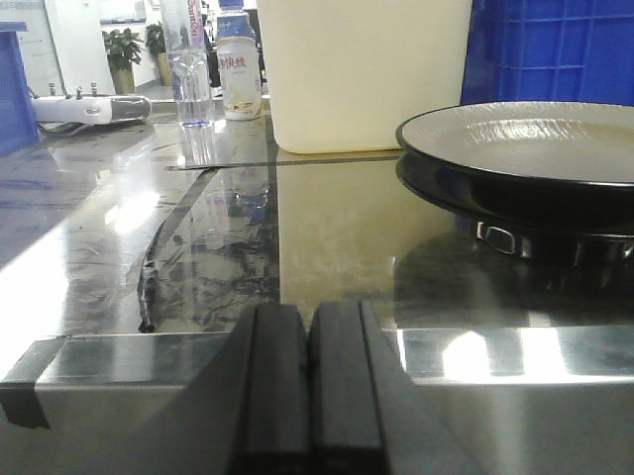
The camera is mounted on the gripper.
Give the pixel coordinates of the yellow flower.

I can't tell, because I don't see any yellow flower.

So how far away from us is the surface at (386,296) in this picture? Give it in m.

That's 0.290 meters.

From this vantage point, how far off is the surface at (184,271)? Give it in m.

Maybe 0.333 meters.

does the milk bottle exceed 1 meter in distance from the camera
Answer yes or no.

No.

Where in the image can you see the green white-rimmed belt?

I don't see the green white-rimmed belt anywhere in the frame.

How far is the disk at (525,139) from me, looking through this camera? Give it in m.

I'd say 0.396 meters.

